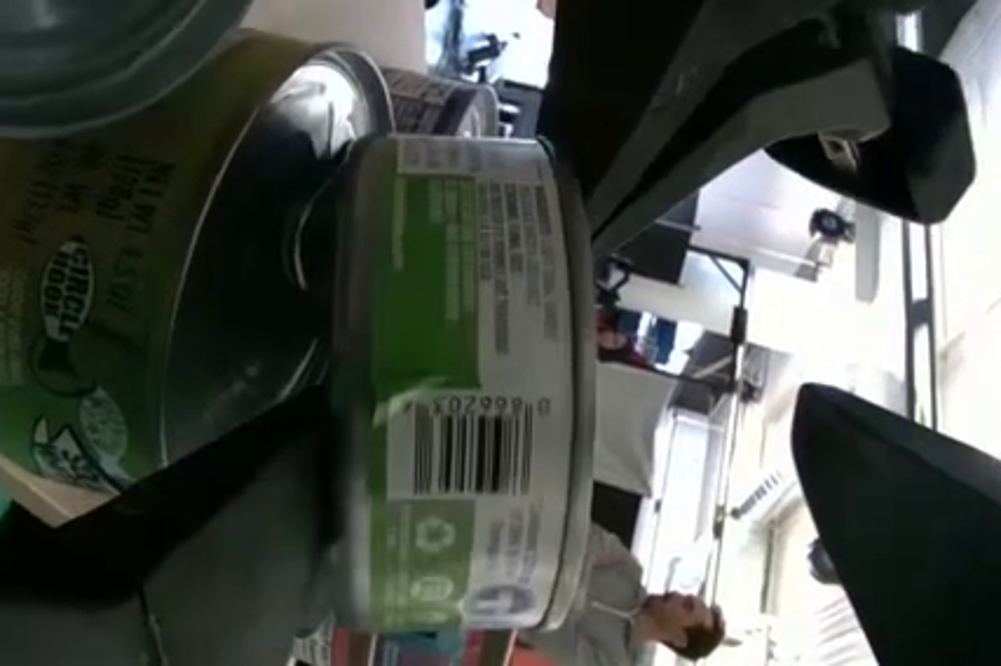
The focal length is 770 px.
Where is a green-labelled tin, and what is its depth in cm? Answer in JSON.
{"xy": [460, 385], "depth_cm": 9.2}
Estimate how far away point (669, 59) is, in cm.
14.1
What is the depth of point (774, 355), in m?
4.368
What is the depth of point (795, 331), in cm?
425.9
